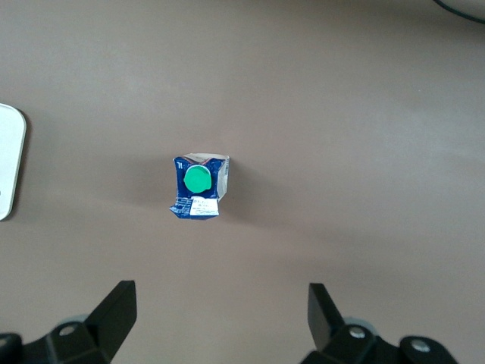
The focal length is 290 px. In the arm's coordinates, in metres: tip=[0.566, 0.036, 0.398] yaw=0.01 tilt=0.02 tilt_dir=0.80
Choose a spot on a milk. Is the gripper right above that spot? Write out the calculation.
Milk: pixel (199, 186)
Spot straight below the gripper: (234, 192)
Error right in the picture: about -0.040 m
Error up in the picture: about 0.035 m
Picture right, in the arm's axes = (cos(yaw), sin(yaw)) = (cos(0.01), sin(0.01)) = (1.000, 0.010)
Picture up, in the arm's axes = (-sin(yaw), cos(yaw)) = (-0.010, 1.000)
Move = error right * picture right + error up * picture up = -0.040 * (1.000, 0.010) + 0.035 * (-0.010, 1.000) = (-0.040, 0.035) m
Target = tip + move = (0.566, 0.036) + (-0.040, 0.035) = (0.526, 0.071) m
Length of the move = sqrt((-0.040)^2 + 0.035^2) = 0.053 m
Lined up (within 0.02 m)? 0.053 >= 0.02, so no
